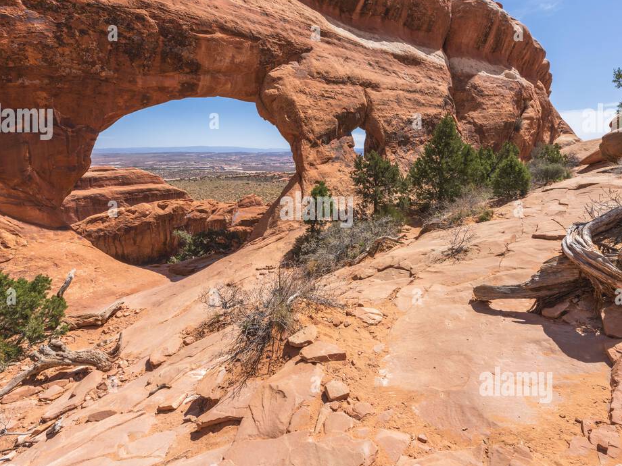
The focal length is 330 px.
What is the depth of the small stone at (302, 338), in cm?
376.4
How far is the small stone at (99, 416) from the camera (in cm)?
393.9
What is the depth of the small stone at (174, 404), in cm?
352.5
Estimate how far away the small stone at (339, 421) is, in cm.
268.8
